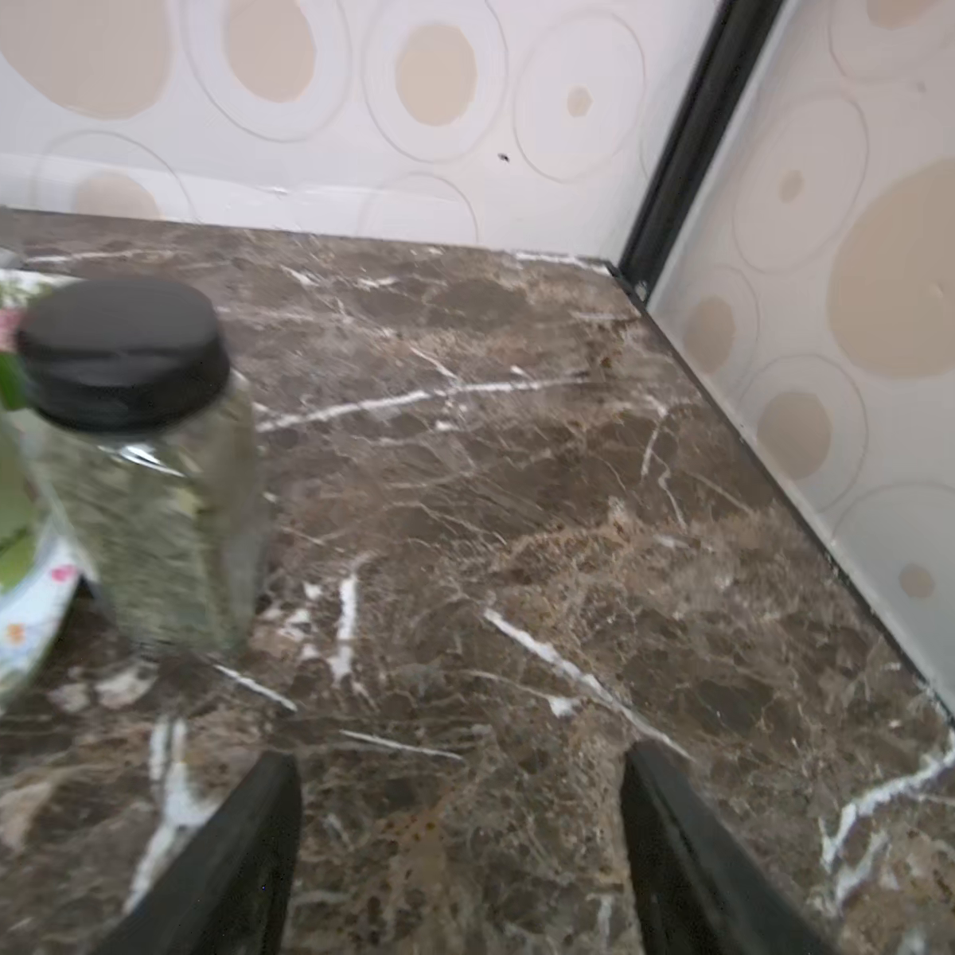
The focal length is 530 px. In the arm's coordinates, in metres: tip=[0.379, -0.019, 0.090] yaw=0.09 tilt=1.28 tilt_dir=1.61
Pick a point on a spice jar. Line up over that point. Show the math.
Spice jar: pixel (143, 442)
Spot straight below the gripper: (412, 887)
Offset right in the image ≈ -0.074 m
Offset up in the image ≈ 0.055 m
Image right, in the arm's axes = (cos(yaw), sin(yaw)) = (cos(0.09), sin(0.09)) = (0.996, 0.090)
Image up, in the arm's axes = (-sin(yaw), cos(yaw)) = (-0.090, 0.996)
Move = offset right * image right + offset up * image up = -0.074 * (0.996, 0.090) + 0.055 * (-0.090, 0.996) = (-0.079, 0.048) m
Goal = tip + move = (0.379, -0.019) + (-0.079, 0.048) = (0.300, 0.029) m
Distance to move = sqrt((-0.079)^2 + 0.048^2) = 0.092 m
Lined up already (within 0.02 m)? 0.092 >= 0.02, so no
